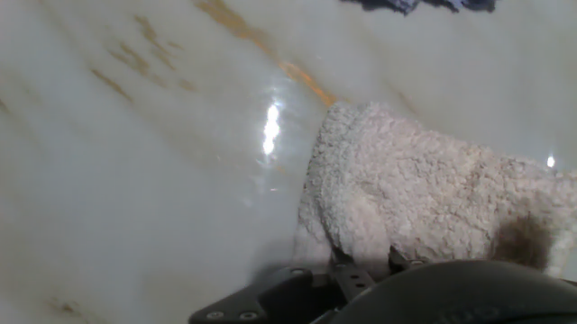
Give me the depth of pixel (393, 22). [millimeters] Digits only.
250
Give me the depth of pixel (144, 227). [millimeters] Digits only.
229
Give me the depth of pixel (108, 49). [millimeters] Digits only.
237
